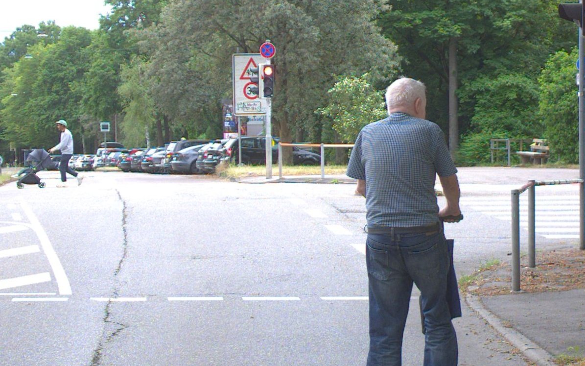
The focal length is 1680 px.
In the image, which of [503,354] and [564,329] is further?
[564,329]

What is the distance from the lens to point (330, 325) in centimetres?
1369

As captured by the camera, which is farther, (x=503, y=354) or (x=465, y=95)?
(x=465, y=95)

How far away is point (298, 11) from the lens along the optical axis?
51.4 m

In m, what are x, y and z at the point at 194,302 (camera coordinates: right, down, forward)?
(-0.90, 1.09, 15.41)

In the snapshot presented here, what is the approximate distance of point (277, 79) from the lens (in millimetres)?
54328

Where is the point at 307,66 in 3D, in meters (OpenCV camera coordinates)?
(0.50, -3.73, 54.32)

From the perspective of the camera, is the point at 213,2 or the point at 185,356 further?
the point at 213,2

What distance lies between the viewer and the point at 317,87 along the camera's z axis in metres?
53.6

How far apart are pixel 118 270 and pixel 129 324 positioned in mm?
4527

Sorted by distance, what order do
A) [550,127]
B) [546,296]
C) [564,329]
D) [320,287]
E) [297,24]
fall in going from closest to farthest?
[564,329], [546,296], [320,287], [297,24], [550,127]

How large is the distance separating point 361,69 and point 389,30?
1575 millimetres

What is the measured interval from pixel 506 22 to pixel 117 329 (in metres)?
50.4

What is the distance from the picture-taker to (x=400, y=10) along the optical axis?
53705mm

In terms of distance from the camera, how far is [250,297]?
52.1 ft

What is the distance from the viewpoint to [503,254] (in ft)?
68.1

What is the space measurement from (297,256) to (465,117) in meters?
43.9

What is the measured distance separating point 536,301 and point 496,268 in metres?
3.08

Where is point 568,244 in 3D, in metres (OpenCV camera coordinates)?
(3.68, 0.81, 22.29)

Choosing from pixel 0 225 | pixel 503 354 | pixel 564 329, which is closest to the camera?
pixel 503 354

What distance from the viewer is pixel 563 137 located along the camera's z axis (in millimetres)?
50304

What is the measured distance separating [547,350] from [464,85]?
171 ft

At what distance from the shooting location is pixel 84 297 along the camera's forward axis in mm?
15823
